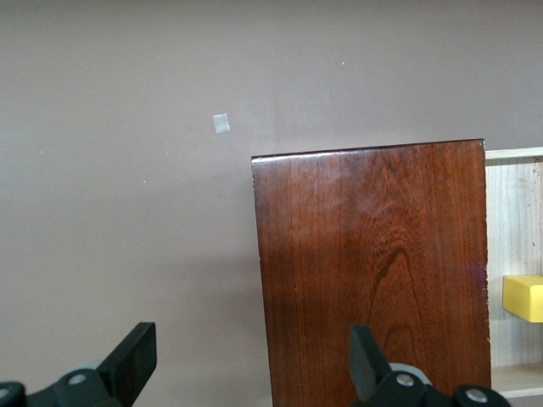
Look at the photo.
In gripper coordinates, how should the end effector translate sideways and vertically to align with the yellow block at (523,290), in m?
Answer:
Shift 0.340 metres right and 0.071 metres down.
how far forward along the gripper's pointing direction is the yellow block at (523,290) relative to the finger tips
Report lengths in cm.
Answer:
Something like 26.3 centimetres.
